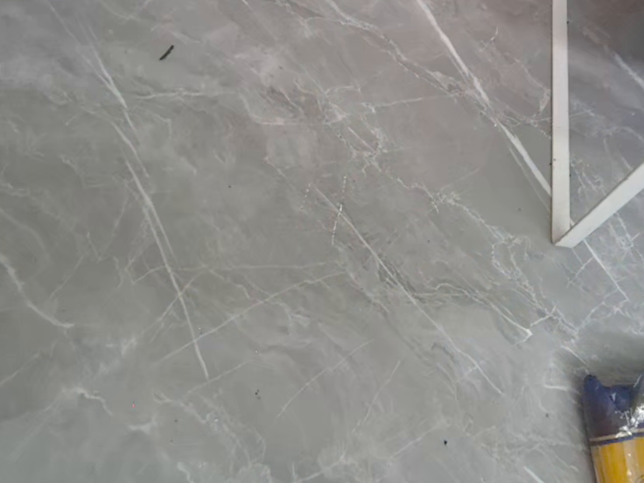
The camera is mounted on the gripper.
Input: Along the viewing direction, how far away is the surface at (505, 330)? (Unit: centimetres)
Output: 28.3
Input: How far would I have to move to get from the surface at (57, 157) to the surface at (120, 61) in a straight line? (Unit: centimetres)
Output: 6.3
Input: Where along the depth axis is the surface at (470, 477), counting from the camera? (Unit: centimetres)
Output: 25.9
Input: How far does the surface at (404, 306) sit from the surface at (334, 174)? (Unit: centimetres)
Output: 8.4
